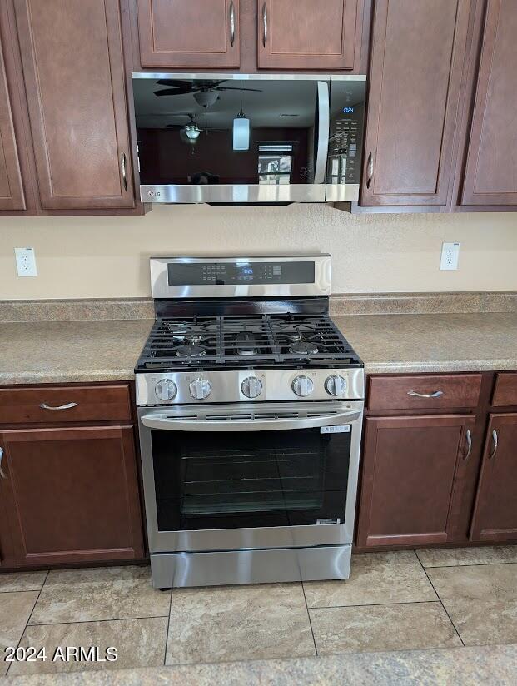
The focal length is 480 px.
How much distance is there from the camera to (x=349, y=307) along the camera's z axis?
2219 mm

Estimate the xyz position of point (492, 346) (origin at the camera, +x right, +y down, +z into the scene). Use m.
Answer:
(0.89, 0.01, 1.82)

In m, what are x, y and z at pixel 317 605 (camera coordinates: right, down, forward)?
(0.22, 0.99, 1.80)

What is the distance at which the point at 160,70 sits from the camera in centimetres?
162

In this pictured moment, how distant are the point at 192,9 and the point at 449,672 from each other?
1.85 metres

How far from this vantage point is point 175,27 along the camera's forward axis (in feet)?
5.16

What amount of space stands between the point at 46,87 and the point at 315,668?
1821 mm

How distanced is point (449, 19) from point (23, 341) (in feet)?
6.41

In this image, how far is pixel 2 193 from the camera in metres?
1.72

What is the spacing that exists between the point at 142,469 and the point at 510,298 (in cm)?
183

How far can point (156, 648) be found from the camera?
163 centimetres

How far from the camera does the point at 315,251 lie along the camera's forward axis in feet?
7.14

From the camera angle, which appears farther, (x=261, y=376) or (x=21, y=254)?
(x=21, y=254)

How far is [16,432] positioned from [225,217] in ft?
3.94

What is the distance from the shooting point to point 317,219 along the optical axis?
7.02 ft

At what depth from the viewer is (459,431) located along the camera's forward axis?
178cm

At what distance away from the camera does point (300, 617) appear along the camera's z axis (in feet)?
5.73

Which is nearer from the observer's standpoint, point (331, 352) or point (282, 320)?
point (331, 352)

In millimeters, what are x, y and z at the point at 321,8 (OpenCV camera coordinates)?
(211, -1114, 1583)

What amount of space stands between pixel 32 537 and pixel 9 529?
0.30ft

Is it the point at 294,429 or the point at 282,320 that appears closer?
the point at 294,429
